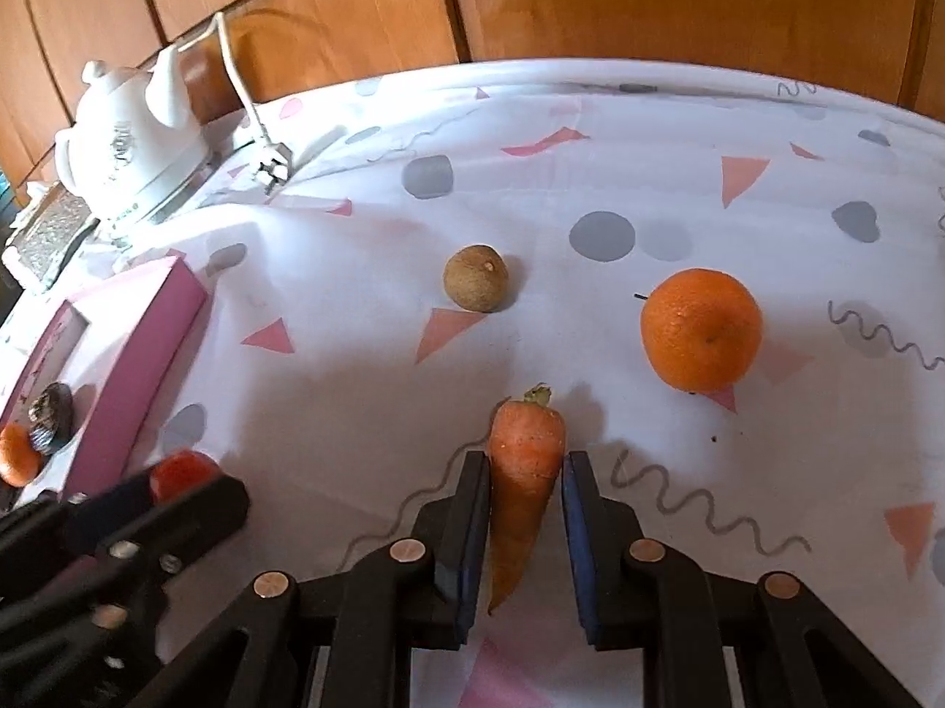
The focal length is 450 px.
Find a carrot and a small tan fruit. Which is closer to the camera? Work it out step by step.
Carrot: at (528, 435), depth ≈ 11.6 cm
Small tan fruit: at (476, 278), depth ≈ 17.0 cm
Comparison: 11.6 < 17.0
Closer: carrot
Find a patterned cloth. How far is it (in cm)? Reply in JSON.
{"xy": [902, 422], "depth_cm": 12.3}
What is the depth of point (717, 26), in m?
0.254
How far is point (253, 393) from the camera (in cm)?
16.3
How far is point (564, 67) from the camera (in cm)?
29.8
